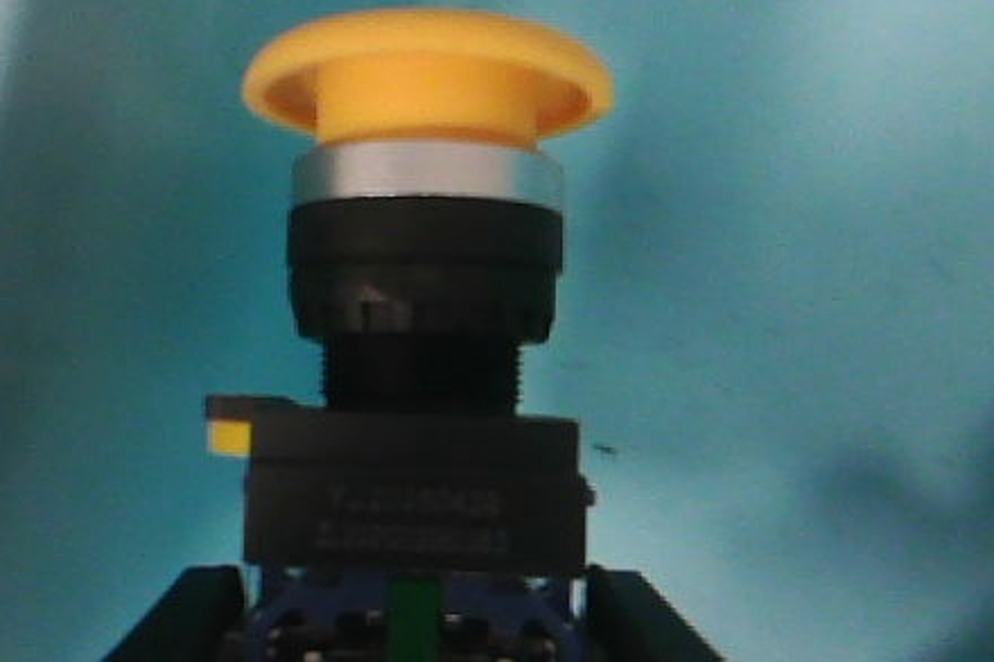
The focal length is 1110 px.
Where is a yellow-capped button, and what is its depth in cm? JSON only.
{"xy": [367, 75], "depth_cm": 10.8}
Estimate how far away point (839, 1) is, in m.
0.181
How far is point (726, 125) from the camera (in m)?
0.186
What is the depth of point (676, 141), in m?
0.188
